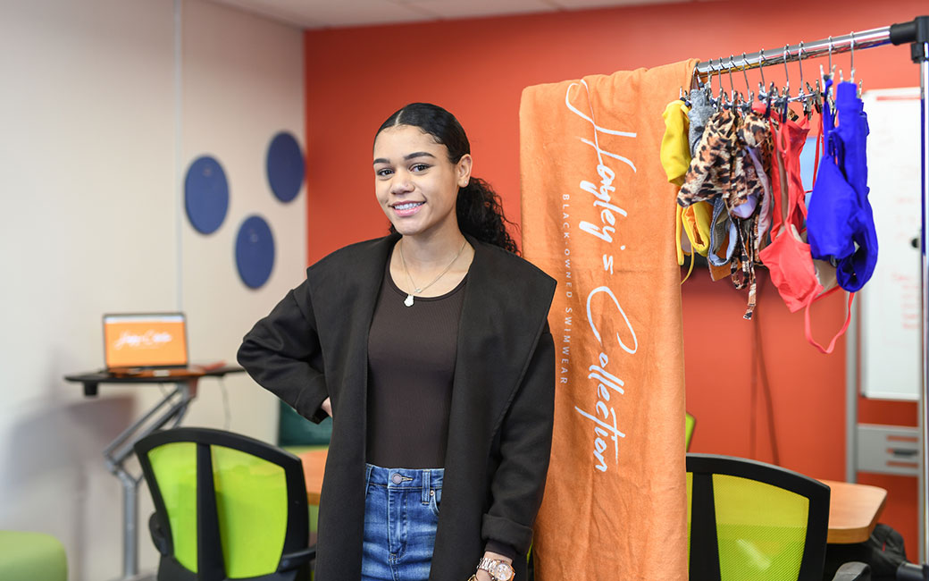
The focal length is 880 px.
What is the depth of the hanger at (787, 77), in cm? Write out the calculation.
Edges: (785, 45), (786, 118)
Physical size ≈ 12.5 cm
Size in pixels = √((786 - 785)² + (118 - 45)²) = 73 px
Depth = focal length × physical size / size in pixels = 880 × 12.5 / 73 = 150.7 cm
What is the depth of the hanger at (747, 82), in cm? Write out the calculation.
Edges: (744, 52), (751, 109)
Physical size ≈ 9.8 cm
Size in pixels = √((751 - 744)² + (109 - 52)²) = 57 px
Depth = focal length × physical size / size in pixels = 880 × 9.8 / 57 = 151.3 cm
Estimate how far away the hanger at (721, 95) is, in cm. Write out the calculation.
Edges: (720, 57), (720, 109)
Physical size ≈ 9.0 cm
Size in pixels = 109 - 57 = 52 px
Depth = focal length × physical size / size in pixels = 880 × 9.0 / 52 = 152.3 cm
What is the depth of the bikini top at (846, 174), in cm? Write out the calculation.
Edges: (838, 83), (854, 293)
Physical size ≈ 33.6 cm
Size in pixels = √((854 - 838)² + (293 - 83)²) = 211 px
Depth = focal length × physical size / size in pixels = 880 × 33.6 / 211 = 140.1 cm
